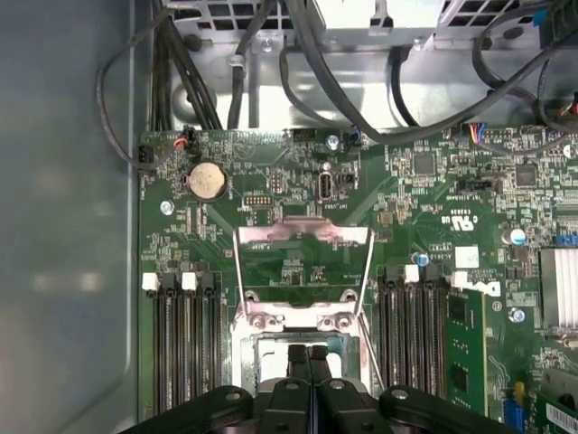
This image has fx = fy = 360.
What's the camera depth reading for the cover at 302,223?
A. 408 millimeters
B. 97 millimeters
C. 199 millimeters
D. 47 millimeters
C. 199 millimeters

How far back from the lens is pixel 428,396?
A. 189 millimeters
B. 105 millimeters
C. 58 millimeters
B. 105 millimeters

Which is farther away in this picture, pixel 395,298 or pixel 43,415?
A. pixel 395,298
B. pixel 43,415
A. pixel 395,298

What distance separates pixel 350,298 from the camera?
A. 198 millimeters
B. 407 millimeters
A. 198 millimeters

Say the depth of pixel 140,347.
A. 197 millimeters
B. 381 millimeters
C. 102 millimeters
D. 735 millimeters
A. 197 millimeters

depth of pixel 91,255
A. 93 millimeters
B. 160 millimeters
B. 160 millimeters

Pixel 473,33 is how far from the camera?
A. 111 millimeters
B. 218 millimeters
B. 218 millimeters

